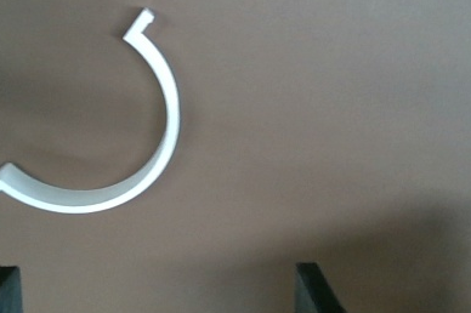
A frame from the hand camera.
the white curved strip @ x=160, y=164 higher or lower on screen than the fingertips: higher
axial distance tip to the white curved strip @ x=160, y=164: 202 millimetres
